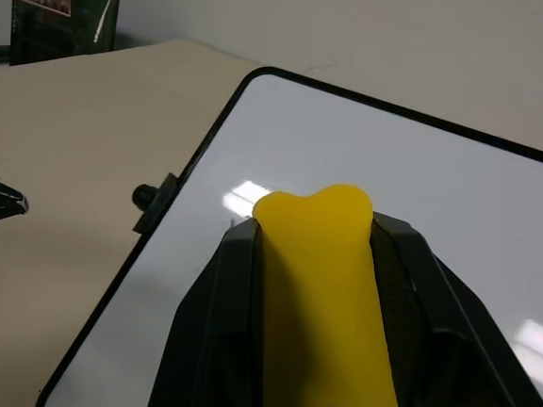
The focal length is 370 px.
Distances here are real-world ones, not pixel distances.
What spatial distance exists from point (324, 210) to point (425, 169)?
0.244 feet

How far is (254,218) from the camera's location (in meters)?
0.10

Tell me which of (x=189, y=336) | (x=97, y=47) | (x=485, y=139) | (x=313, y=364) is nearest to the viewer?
(x=189, y=336)

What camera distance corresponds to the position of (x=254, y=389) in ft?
0.22

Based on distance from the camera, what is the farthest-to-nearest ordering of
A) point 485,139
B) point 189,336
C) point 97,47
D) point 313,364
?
1. point 97,47
2. point 485,139
3. point 313,364
4. point 189,336

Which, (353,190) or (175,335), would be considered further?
(353,190)

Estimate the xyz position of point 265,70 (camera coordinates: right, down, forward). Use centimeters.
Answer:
(-0.3, -7.0, 19.3)

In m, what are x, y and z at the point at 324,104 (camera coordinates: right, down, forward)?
(0.025, -0.047, 0.175)

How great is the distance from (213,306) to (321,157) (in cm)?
11.3

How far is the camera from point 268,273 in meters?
0.09

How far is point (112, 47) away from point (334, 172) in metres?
0.73

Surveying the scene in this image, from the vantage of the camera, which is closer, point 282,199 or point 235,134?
point 282,199

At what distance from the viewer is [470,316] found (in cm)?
6.4

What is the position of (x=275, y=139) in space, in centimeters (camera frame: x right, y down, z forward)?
(0.2, -3.0, 17.7)

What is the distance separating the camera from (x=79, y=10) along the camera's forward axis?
705 millimetres

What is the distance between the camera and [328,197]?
0.318ft

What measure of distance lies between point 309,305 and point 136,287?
11.0cm

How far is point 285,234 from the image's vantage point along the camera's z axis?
9.5 cm

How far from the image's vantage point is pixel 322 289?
88 mm

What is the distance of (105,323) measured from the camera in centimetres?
16.9

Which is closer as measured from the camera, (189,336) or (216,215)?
(189,336)

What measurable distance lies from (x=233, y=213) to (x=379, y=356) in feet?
0.34
